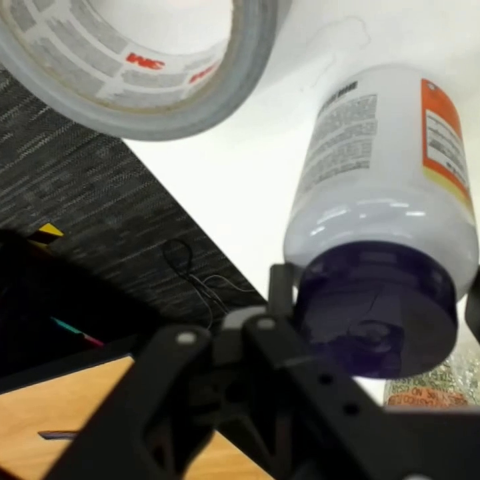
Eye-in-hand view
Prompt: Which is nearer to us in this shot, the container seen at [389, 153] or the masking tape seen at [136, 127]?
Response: container

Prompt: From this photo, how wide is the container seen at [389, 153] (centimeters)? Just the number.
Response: 5.8

